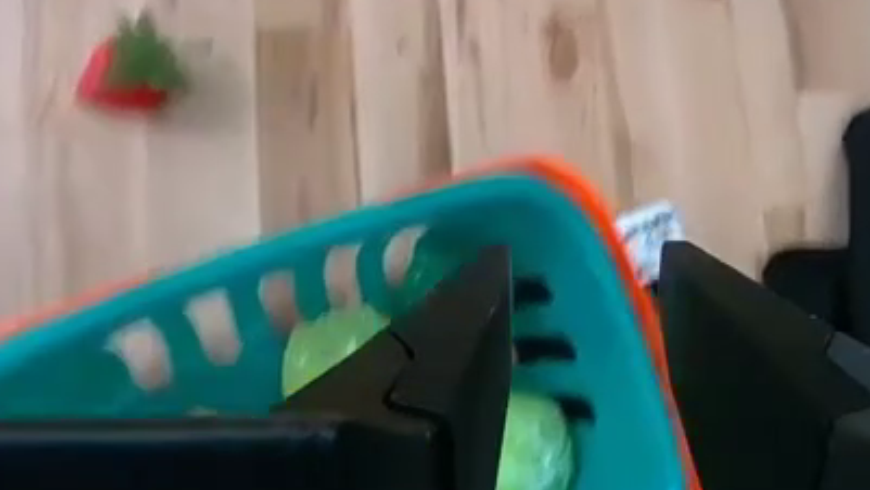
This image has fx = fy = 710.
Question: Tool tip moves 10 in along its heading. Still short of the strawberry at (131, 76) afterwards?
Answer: no

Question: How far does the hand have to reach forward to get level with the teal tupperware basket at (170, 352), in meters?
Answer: Around 0.138 m to go.

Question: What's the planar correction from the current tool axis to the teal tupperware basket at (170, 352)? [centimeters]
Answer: It's 15.6 cm to the left and 11.3 cm down in the gripper's frame.

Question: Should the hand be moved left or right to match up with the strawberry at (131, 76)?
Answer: Left!

